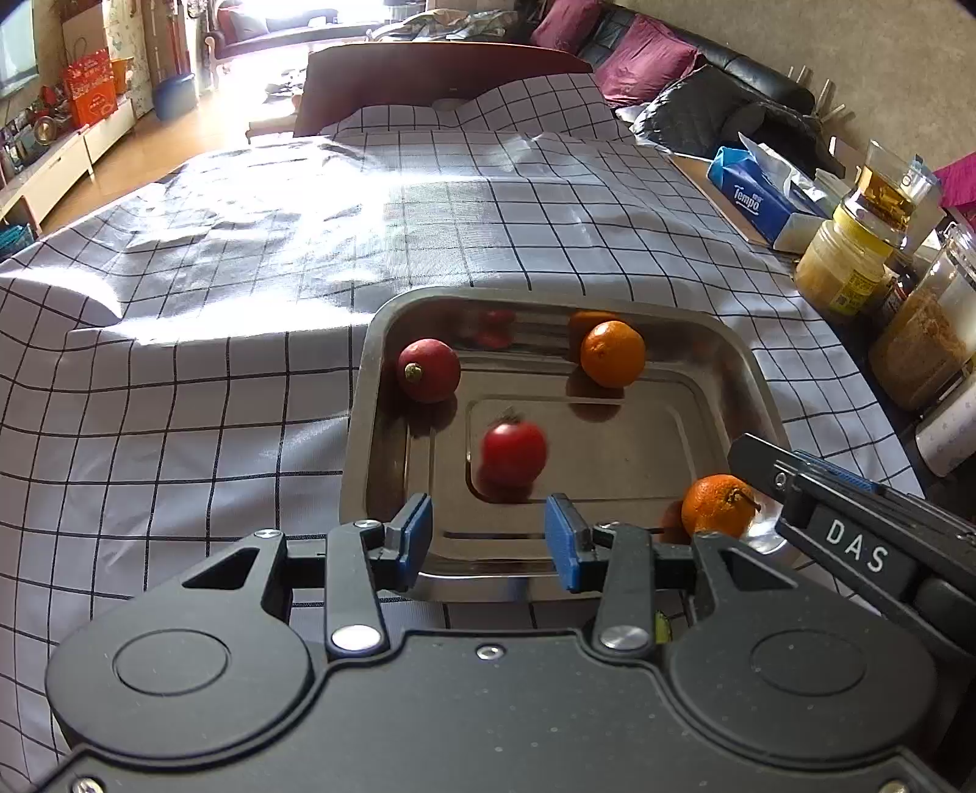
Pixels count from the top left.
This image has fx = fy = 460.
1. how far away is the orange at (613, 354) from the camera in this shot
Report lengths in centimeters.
26.0 cm
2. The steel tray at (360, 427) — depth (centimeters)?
20.9 cm
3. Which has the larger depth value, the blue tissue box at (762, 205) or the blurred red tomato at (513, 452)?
the blue tissue box
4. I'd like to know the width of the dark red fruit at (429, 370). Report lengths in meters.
0.034 m
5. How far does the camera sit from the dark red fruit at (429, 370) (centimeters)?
23.6 cm
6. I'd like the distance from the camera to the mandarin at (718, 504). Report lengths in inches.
8.2 in
